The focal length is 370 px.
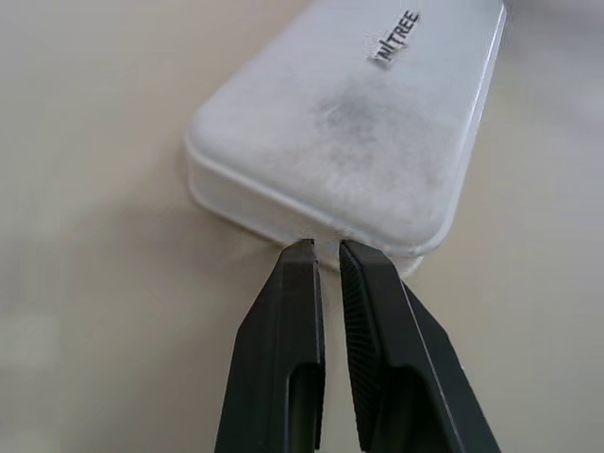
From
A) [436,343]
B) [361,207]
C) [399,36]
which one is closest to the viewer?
[436,343]

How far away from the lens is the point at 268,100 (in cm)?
10.8

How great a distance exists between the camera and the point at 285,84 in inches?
4.43

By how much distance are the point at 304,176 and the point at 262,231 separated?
0.024 meters

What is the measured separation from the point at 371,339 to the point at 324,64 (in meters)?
0.092

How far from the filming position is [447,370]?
0.197 feet

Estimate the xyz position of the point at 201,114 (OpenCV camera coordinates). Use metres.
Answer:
(-0.028, -0.031, 0.102)

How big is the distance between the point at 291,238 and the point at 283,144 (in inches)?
1.04

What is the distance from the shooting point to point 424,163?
0.105m

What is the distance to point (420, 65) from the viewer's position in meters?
0.129

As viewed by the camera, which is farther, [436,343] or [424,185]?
[424,185]

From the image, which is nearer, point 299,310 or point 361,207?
point 299,310

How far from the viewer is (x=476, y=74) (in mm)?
135

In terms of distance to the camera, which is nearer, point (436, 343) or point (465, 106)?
point (436, 343)

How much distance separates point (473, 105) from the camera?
4.93 inches

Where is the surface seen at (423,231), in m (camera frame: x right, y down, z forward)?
(0.031, 0.001, 0.095)

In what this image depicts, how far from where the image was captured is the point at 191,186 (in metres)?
0.114

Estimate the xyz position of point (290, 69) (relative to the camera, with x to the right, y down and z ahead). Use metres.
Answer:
(-0.004, -0.050, 0.117)

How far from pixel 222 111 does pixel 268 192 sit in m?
0.027

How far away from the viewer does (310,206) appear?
9.6 cm

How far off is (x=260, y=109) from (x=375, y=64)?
4.6 centimetres

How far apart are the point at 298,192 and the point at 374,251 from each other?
26mm

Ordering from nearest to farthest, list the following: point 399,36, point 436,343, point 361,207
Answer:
point 436,343
point 361,207
point 399,36
